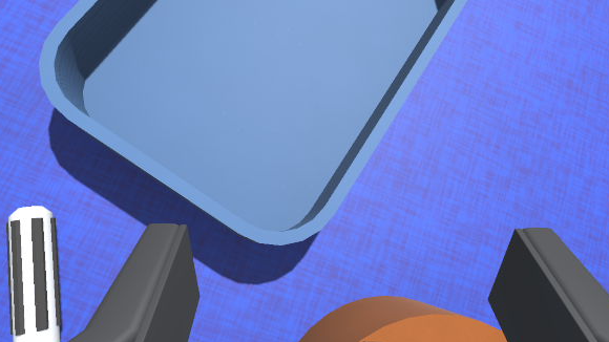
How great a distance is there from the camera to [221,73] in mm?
188

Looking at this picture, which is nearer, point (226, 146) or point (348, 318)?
point (348, 318)

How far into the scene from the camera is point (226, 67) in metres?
0.189

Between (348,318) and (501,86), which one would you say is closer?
(348,318)

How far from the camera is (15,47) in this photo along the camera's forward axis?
17.6 centimetres

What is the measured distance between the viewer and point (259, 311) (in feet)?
0.581

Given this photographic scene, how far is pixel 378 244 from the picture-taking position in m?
0.192

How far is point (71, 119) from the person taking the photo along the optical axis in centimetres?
14.4

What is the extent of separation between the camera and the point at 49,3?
0.182m

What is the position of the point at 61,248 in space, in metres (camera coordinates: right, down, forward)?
(-0.100, 0.032, 0.167)

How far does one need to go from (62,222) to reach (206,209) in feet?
0.224

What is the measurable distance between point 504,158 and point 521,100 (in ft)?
0.117

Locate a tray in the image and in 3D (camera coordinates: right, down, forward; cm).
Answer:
[249, 83], at (-2.6, -4.1, 19.0)

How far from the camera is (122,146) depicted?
14.6 cm

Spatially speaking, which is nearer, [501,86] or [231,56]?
[231,56]

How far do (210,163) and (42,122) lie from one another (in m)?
0.073

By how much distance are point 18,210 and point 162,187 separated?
53mm

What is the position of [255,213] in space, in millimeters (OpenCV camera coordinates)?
(-22, 19, 181)
